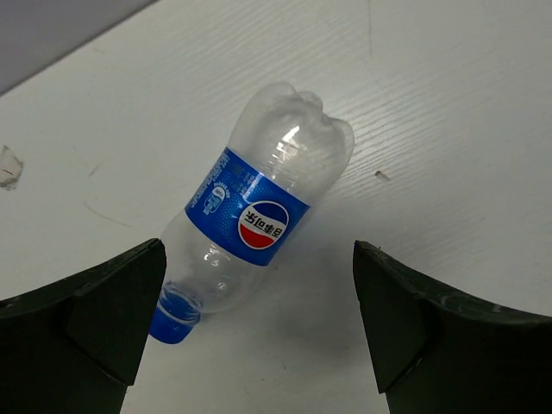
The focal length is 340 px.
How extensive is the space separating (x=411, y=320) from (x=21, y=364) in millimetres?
88

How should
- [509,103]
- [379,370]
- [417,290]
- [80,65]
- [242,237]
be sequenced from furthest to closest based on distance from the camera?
[80,65] > [509,103] > [242,237] > [379,370] > [417,290]

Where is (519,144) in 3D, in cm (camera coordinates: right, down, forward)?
(15.0, -3.9, 20.0)

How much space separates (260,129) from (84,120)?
148mm

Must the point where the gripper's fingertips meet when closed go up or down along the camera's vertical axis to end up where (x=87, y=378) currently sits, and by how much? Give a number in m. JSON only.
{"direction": "down", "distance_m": 0.028}

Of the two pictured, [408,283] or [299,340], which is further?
[299,340]

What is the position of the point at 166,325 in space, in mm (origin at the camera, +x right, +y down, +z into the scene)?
(-61, 68, 198)

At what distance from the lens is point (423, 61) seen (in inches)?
8.10

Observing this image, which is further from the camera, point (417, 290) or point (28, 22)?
point (28, 22)

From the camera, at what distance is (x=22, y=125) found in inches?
9.70

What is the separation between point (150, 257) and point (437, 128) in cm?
18.1

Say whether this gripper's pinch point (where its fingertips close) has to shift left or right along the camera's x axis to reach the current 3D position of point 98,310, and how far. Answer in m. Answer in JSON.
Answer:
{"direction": "left", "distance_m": 0.043}

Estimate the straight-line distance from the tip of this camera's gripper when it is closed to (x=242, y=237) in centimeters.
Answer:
2.5

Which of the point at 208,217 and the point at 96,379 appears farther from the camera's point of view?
the point at 208,217

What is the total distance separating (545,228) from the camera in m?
0.201

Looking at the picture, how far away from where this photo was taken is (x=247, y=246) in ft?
0.574

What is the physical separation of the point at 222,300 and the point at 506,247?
17.5 centimetres

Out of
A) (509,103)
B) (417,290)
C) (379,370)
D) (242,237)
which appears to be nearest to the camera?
(417,290)

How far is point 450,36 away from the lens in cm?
20.3

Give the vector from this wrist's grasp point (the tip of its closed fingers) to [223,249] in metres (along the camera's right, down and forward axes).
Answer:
(-0.018, 0.004, 0.027)

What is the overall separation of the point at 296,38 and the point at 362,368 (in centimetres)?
21.9

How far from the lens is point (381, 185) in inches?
8.39

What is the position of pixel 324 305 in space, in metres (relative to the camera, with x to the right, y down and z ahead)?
(0.036, 0.063, 0.222)

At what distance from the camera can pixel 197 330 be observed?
0.773 feet

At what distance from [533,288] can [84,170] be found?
30.5 centimetres

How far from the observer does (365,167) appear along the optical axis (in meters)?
0.214

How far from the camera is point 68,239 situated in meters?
0.246
